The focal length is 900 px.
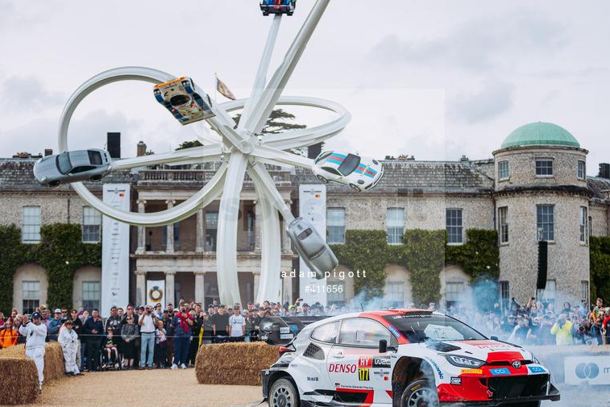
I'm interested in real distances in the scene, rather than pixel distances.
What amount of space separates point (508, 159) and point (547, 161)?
7.15 feet

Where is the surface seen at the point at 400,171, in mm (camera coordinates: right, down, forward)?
(5664, -1904, 53344)

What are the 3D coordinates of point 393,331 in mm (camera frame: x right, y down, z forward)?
(1231, 1780, 12536)

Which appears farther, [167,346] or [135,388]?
[167,346]

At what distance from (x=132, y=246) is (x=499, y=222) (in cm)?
2066

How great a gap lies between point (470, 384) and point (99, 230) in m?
42.5

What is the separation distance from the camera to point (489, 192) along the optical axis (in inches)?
2015

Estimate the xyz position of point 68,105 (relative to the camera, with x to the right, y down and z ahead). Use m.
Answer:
(-7.88, -3.24, 30.29)

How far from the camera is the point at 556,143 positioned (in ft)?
163

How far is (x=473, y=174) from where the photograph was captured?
5304 centimetres

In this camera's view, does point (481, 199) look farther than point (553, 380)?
Yes

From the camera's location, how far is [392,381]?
12173 millimetres

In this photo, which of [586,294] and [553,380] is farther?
[586,294]

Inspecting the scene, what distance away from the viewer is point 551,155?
48.7 metres

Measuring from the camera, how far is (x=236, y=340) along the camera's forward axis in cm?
2668

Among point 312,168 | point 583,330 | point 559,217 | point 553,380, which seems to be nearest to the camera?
point 553,380

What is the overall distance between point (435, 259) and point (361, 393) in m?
38.4

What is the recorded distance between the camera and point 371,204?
51.5 m

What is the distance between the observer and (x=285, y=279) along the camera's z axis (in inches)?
1964

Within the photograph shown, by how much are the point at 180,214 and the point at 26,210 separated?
21.8 meters

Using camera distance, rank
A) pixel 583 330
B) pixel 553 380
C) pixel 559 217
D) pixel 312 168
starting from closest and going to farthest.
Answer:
1. pixel 553 380
2. pixel 583 330
3. pixel 312 168
4. pixel 559 217

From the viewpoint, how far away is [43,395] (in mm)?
19705

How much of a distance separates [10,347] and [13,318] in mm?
3882
